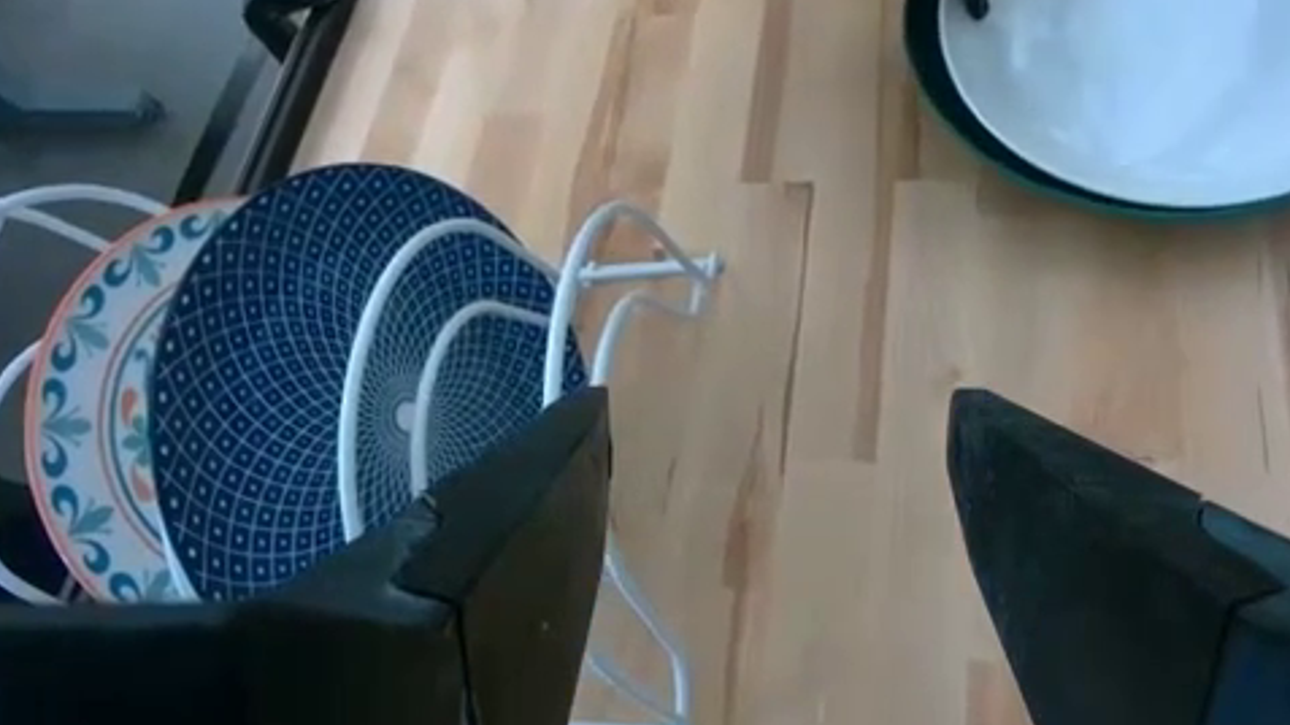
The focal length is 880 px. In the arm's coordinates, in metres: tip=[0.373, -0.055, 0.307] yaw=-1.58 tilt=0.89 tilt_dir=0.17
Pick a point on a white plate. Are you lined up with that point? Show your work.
White plate: at (1191, 63)
Where the gripper would land, going straight down: (882, 667)
Error right in the picture ~ 0.185 m
Error up in the picture ~ 0.278 m
Picture right, in the arm's axes = (cos(yaw), sin(yaw)) = (cos(-1.58), sin(-1.58)) = (-0.009, -1.000)
Picture up, in the arm's axes = (-sin(yaw), cos(yaw)) = (1.000, -0.009)
Move = error right * picture right + error up * picture up = 0.185 * (-0.009, -1.000) + 0.278 * (1.000, -0.009) = (0.276, -0.188) m
Goal = tip + move = (0.373, -0.055) + (0.276, -0.188) = (0.649, -0.243) m
Distance to move = sqrt(0.276**2 + (-0.188)**2) = 0.334 m
Lined up (within 0.02 m)? 0.334 >= 0.02, so no
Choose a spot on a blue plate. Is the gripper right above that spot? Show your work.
Blue plate: at (266, 312)
Where the gripper would land, going straight down: (882, 667)
Error right in the picture ~ -0.205 m
Error up in the picture ~ 0.107 m
Picture right, in the arm's axes = (cos(yaw), sin(yaw)) = (cos(-1.58), sin(-1.58)) = (-0.009, -1.000)
Picture up, in the arm's axes = (-sin(yaw), cos(yaw)) = (1.000, -0.009)
Move = error right * picture right + error up * picture up = -0.205 * (-0.009, -1.000) + 0.107 * (1.000, -0.009) = (0.109, 0.204) m
Goal = tip + move = (0.373, -0.055) + (0.109, 0.204) = (0.482, 0.149) m
Distance to move = sqrt(0.109**2 + 0.204**2) = 0.231 m
Lined up (within 0.02 m)? 0.231 >= 0.02, so no
